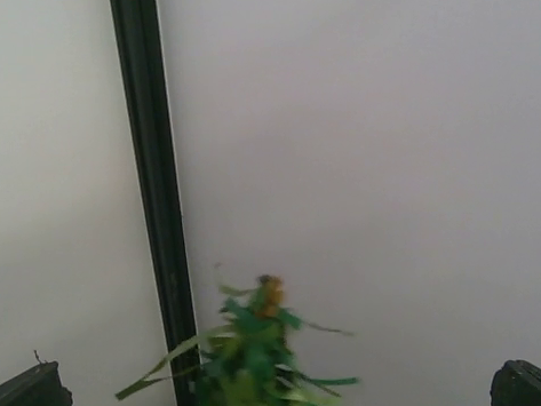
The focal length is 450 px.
distance from camera to the point at <518, 189>, in centimeters? Round it.
Approx. 26 centimeters.
At what distance from the camera does the point at <133, 299> appear, in centimeters? Round it.
Approx. 52 centimeters.
From this vantage point, how far off is the point at <295, 207>, in centimeters? Round it.
Approx. 38 centimeters.
please estimate depth for the point at <119, 161>
Answer in centimeters. Round it.
Approx. 46 centimeters.
i need the depth for the point at <474, 310>
Answer in centimeters. Round it.
Approx. 31 centimeters.
How far are the point at <133, 299> and the point at <119, 161> from each other, in centimeters? Round it.
Approx. 17 centimeters.
distance the point at <474, 310> and the point at <253, 143>
Answer in centimeters. Round it.
Approx. 22 centimeters.
